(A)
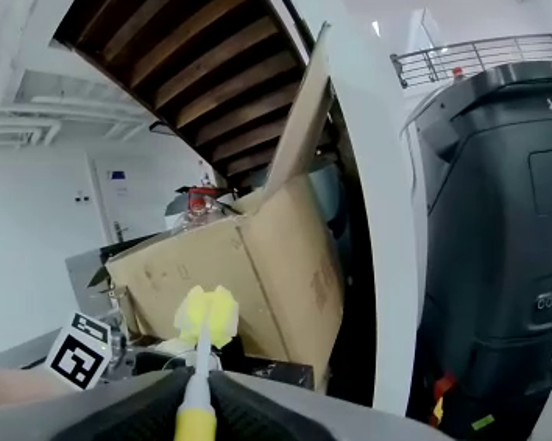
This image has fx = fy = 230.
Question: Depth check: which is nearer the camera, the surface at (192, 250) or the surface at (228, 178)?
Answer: the surface at (192, 250)

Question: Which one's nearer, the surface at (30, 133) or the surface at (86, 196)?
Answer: the surface at (30, 133)

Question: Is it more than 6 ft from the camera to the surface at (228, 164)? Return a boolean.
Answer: true

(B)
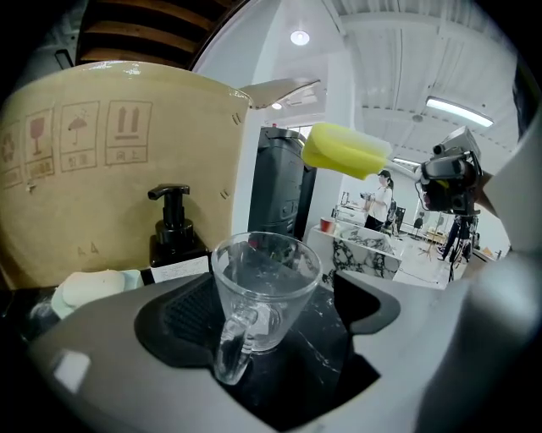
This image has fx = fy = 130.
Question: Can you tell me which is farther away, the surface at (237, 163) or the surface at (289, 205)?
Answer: the surface at (289, 205)

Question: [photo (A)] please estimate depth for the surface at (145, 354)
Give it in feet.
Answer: ~0.9 ft

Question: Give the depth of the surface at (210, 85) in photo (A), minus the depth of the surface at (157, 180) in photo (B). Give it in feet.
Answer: 5.2 ft

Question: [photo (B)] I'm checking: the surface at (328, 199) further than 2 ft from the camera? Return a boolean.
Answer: true

